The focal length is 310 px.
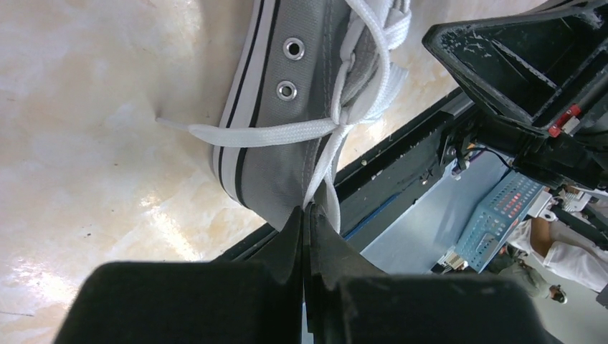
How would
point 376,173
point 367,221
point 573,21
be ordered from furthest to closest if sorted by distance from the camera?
point 367,221, point 376,173, point 573,21

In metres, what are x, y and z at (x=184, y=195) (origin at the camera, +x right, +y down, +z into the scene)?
(-0.072, 0.013, 0.179)

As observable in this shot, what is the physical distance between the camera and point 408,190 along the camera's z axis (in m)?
0.399

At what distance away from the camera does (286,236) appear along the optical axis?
101mm

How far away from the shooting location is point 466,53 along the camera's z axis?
181 mm

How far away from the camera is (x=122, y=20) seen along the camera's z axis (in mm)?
118

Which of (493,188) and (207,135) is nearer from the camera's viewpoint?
(207,135)

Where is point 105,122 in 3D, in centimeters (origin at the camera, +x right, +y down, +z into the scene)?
(-8.8, -2.1, 13.2)

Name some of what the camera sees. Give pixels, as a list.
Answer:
- white laces (266, 130)

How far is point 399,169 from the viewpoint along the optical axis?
35.6cm

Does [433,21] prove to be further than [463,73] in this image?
Yes

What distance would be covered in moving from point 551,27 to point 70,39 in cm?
24.2

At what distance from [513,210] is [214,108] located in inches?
31.41

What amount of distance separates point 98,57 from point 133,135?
0.036 meters

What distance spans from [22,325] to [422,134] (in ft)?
1.202

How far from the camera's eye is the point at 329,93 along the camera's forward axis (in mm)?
136

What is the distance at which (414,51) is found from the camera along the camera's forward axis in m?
0.262

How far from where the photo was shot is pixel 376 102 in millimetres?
130
